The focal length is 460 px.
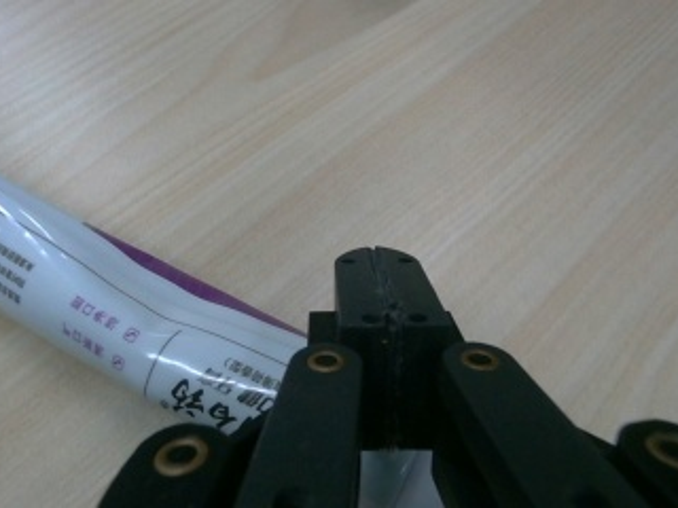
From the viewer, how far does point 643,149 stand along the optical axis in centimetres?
15.4

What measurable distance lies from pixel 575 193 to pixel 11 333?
179mm

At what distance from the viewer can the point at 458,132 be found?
0.533 feet

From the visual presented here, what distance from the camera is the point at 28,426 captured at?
121 millimetres

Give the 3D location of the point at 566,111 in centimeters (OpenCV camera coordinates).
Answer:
(8.2, -5.1, 16.4)

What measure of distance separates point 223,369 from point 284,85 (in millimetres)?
124

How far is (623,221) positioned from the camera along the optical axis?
14.0 centimetres

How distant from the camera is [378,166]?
15.7 centimetres

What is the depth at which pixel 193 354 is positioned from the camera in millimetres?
95

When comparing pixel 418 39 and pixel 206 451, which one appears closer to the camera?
pixel 206 451

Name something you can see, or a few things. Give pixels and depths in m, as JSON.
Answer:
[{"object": "tube", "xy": [56, 286], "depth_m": 0.123}]

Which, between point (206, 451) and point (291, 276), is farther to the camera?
point (291, 276)

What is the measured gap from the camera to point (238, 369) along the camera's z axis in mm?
94

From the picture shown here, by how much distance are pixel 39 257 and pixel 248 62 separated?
11.2cm

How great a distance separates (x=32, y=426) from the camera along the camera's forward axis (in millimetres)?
121

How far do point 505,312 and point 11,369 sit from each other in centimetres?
14.1

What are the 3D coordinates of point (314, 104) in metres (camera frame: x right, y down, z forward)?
(-0.009, -0.057, 0.174)

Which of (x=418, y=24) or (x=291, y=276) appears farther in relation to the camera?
(x=418, y=24)
